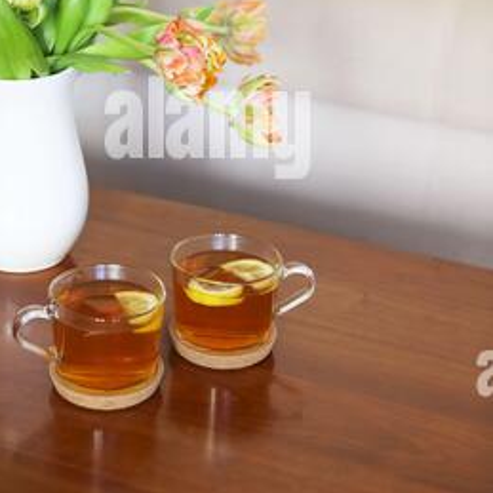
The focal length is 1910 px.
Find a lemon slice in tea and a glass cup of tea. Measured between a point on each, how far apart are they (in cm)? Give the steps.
Lemon slice in tea: pixel (214, 294), depth ≈ 145.4 cm
Glass cup of tea: pixel (101, 335), depth ≈ 140.1 cm
Gap across the image ≈ 8.7 cm
Depth gap = 145.4 − 140.1 = 5.3 cm
Straight-line distance = √(gap across the image² + depth gap²) = √(8.7² + 5.3²) = 10.2 cm
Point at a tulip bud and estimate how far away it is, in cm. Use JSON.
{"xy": [189, 58], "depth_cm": 147.3}
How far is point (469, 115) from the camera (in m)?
2.09
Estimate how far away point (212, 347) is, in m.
1.47
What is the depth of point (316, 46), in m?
2.15
